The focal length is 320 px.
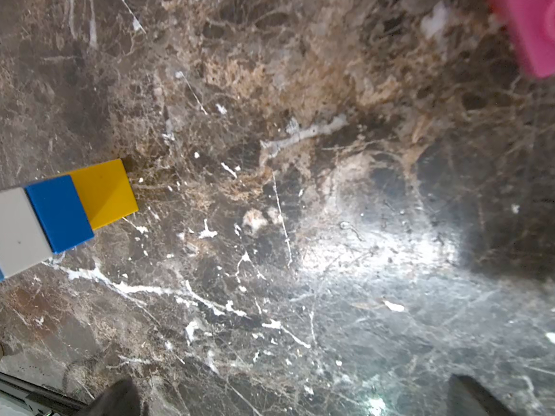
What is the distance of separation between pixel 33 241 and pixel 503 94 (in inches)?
7.61

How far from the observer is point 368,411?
172mm

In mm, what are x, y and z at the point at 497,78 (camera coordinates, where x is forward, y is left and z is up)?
(98, -69, 38)

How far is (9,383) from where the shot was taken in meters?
0.541

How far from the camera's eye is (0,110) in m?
0.255

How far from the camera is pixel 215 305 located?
0.675ft

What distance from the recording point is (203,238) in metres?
0.190

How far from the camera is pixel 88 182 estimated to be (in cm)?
18.1

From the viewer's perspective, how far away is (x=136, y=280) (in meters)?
0.241

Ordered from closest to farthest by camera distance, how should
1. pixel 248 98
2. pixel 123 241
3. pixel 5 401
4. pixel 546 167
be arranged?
pixel 546 167 < pixel 248 98 < pixel 123 241 < pixel 5 401

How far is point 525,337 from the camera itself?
118mm

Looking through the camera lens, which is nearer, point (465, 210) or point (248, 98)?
point (465, 210)

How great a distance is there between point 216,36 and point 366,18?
6.5cm

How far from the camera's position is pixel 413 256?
0.426ft

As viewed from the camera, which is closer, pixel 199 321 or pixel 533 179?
pixel 533 179

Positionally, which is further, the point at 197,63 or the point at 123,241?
the point at 123,241

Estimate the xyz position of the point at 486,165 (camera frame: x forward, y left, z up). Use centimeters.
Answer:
(10.6, -7.2, 1.4)

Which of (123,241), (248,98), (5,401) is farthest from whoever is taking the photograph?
(5,401)

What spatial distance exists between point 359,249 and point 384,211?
0.021m

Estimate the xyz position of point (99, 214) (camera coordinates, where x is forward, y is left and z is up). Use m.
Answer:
(0.185, 0.099, -0.004)

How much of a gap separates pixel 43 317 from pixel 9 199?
11.30 inches

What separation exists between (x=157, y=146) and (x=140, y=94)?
2.6cm

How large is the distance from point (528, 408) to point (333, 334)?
8.5cm
